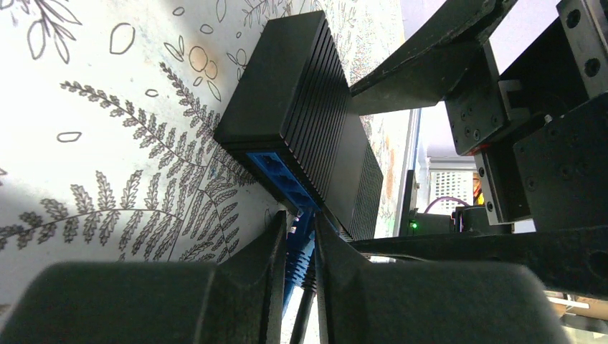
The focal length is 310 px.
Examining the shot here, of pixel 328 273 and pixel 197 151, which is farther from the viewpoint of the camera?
pixel 197 151

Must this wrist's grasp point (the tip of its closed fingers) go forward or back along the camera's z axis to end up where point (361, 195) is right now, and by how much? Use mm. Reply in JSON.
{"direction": "forward", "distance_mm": 37}

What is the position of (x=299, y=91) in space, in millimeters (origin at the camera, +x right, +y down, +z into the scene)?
(-2, -31, 113)

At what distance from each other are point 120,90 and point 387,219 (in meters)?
0.349

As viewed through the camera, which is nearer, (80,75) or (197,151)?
(80,75)

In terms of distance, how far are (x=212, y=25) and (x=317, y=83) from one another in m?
0.045

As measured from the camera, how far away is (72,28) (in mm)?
70

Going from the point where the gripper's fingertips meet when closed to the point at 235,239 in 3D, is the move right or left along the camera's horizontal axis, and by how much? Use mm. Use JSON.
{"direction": "left", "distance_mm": 26}

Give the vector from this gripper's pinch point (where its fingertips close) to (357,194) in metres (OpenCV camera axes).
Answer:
(0.033, -0.007, 0.031)

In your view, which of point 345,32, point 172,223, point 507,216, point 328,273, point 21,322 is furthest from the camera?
point 345,32

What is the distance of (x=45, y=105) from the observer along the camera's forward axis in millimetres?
66

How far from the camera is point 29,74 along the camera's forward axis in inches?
2.51

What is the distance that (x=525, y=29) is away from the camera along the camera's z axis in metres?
0.488

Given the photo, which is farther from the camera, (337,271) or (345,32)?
(345,32)

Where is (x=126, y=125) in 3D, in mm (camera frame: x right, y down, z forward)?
(-48, -13, 82)

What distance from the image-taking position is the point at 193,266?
0.034 meters

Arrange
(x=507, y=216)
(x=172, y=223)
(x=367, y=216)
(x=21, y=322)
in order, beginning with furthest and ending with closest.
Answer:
(x=367, y=216)
(x=507, y=216)
(x=172, y=223)
(x=21, y=322)

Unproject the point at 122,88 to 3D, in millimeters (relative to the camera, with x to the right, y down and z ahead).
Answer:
(-48, -23, 81)

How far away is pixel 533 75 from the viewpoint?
0.142m

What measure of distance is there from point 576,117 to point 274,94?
10.4 centimetres

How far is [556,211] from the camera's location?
117 mm

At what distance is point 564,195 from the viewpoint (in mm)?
112

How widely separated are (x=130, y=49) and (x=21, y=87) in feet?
0.092

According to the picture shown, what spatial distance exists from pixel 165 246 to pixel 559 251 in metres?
0.123

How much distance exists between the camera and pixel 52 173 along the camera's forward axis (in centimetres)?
6.7

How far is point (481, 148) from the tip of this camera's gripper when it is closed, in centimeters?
10.9

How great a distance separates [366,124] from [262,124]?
0.659ft
